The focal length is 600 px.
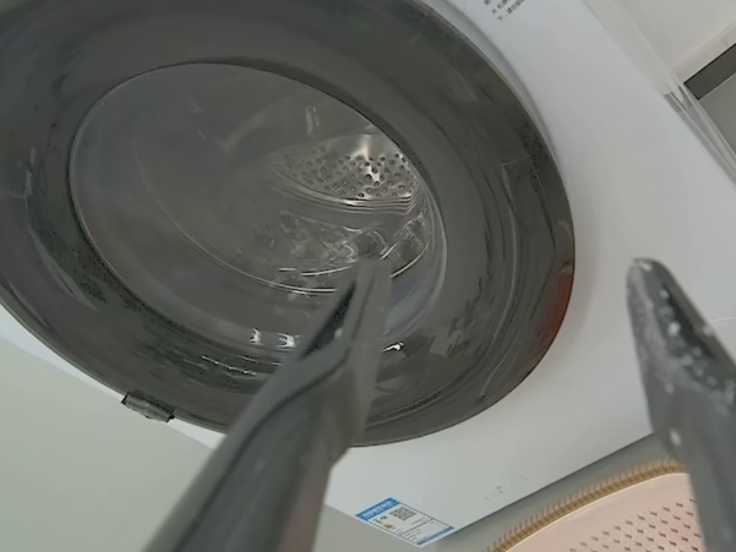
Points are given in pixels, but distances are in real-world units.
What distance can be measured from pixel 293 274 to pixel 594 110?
339mm

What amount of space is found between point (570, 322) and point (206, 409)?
371 millimetres

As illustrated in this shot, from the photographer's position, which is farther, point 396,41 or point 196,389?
point 196,389

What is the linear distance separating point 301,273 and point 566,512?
337 mm

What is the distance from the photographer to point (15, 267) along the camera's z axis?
1.854 ft

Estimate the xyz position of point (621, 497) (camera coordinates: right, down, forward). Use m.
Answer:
(0.219, 0.196, 0.508)

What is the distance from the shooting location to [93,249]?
0.575 metres

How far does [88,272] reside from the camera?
22.97 inches

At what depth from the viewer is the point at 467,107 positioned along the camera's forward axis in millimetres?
376

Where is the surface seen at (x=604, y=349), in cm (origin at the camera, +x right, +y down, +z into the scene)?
(22.7, 7.2, 56.2)

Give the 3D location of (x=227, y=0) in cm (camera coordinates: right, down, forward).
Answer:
(-8.3, -16.4, 37.5)

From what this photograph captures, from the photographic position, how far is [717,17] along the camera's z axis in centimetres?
88.0

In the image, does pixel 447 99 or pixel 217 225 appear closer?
pixel 447 99

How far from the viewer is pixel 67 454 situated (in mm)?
1381

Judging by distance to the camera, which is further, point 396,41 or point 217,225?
point 217,225

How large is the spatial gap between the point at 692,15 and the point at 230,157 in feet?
2.610

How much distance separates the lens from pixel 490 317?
502mm

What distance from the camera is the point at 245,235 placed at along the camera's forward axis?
0.604 metres

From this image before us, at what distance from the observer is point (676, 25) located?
902 millimetres

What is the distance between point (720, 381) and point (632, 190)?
1.326 ft

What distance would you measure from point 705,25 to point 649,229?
0.654m
